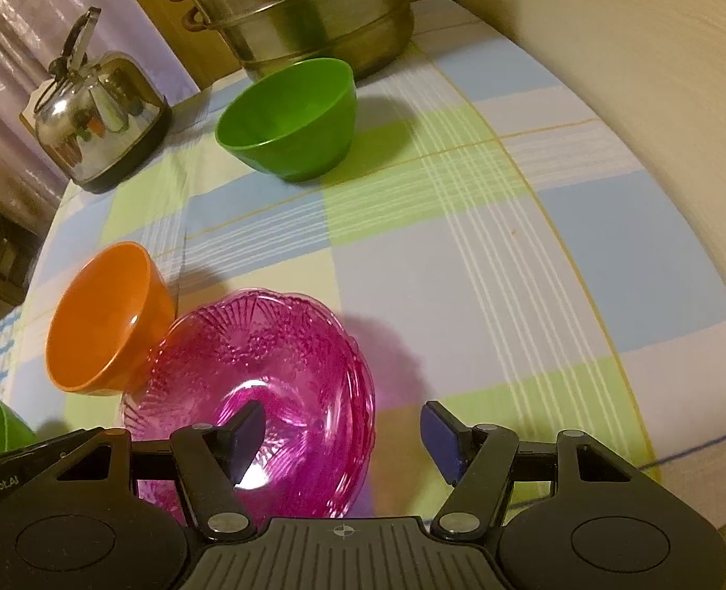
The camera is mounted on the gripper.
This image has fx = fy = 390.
1. How far into the scene is the kettle, counting from the camera in inches? A rough figure will do. It may not be in the frame, in which case answer can't see it.
17 in
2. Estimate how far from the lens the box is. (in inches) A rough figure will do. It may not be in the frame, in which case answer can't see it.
can't see it
